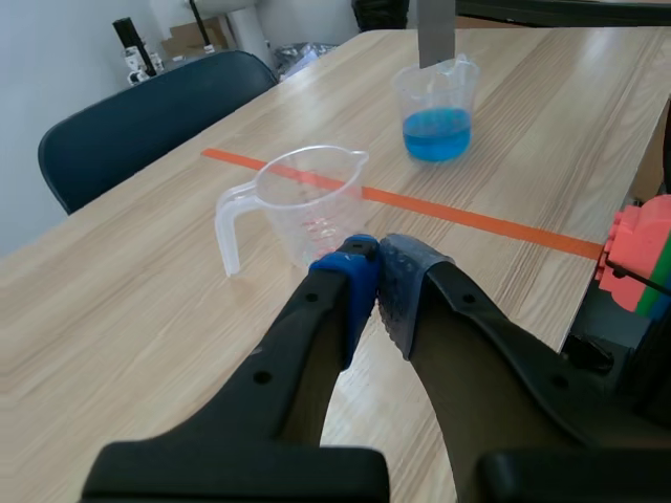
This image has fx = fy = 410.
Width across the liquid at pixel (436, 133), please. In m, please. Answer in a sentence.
Width-wise, the liquid at pixel (436, 133) comes in at 0.073 metres.
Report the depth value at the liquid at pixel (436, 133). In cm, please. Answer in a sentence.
The liquid at pixel (436, 133) has a depth from the camera of 44.1 centimetres.
